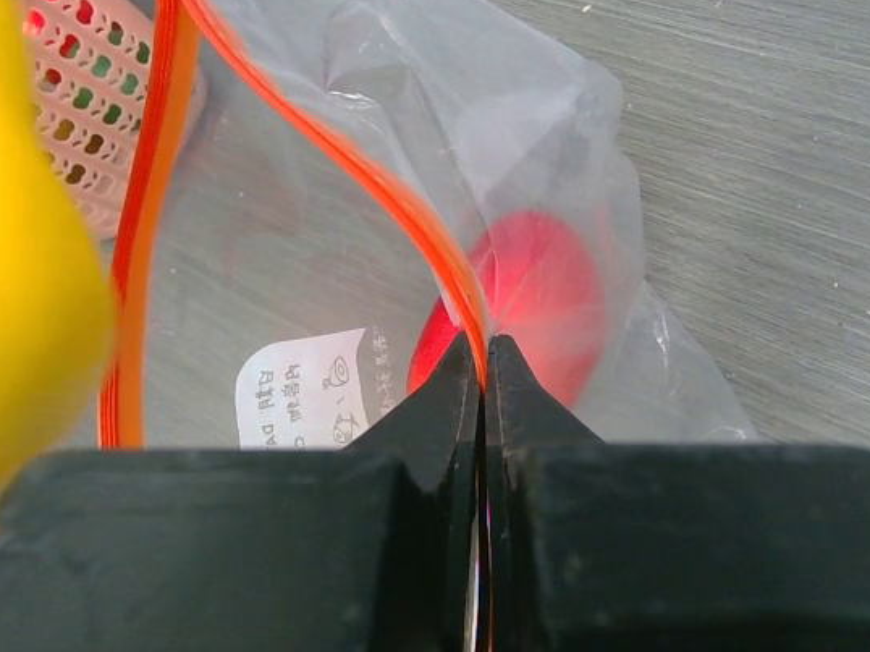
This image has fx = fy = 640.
Operator: Please report the left/right offset of the basket @ (89, 38) from the gripper. [centimeters] A rough figure will do. Just the number. Use signs: + is right.
Robot: -23
Operator: What distance along the pointing axis separates the jaws from the basket @ (89, 38)? [centimeters] A rough figure will do. Just the number.
Robot: 26
